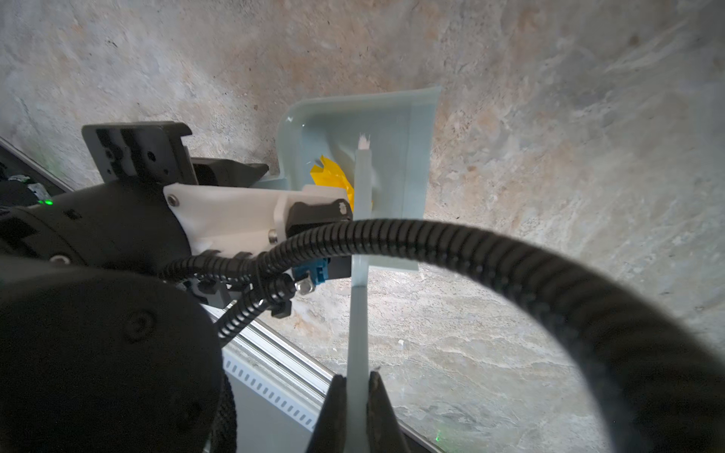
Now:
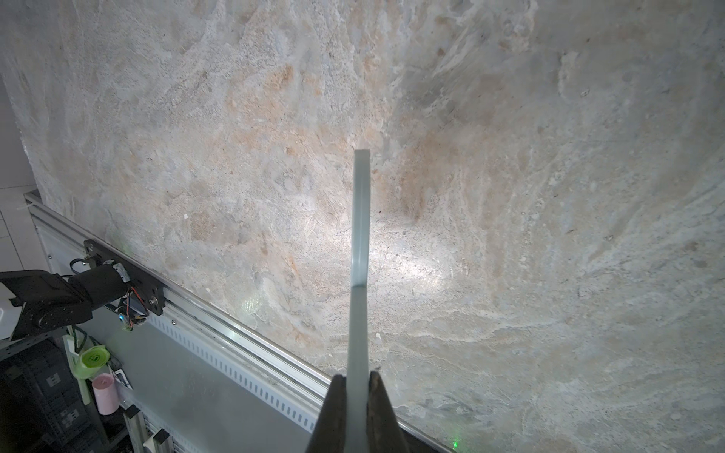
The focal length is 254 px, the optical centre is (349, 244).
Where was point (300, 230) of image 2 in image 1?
hidden
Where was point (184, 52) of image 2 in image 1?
out of view
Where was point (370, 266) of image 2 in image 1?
[420, 273]
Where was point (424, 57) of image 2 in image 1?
[609, 39]
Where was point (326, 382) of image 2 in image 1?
[321, 373]
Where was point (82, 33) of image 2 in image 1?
out of view
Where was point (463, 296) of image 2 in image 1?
[516, 326]
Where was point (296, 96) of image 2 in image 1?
[396, 28]
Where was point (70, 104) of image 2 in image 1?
out of view
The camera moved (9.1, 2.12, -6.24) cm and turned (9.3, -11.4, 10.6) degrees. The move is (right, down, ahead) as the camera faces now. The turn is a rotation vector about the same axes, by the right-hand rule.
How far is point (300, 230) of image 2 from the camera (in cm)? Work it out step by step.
Match in image 1: hidden, so can't triangulate
Estimated depth ≈ 28.8 cm
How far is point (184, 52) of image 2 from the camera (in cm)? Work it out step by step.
Match in image 1: out of view, so can't triangulate
Estimated depth ≈ 27.0 cm
